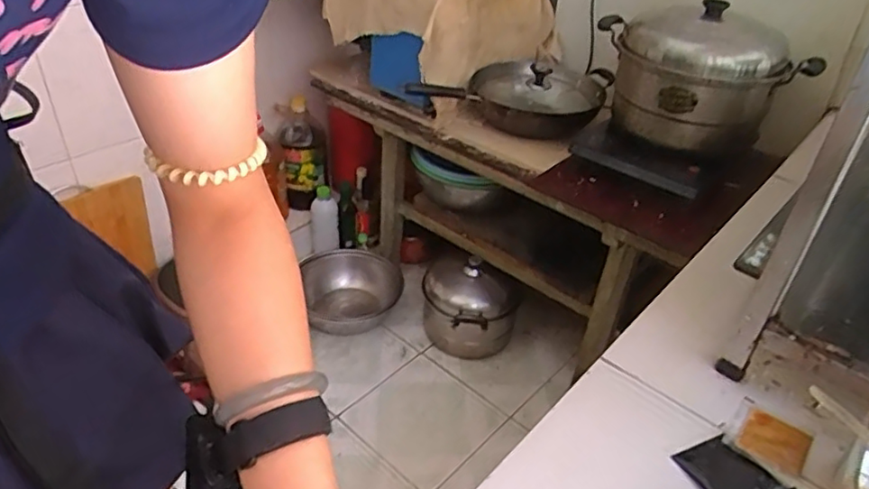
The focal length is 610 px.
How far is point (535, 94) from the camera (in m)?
1.518
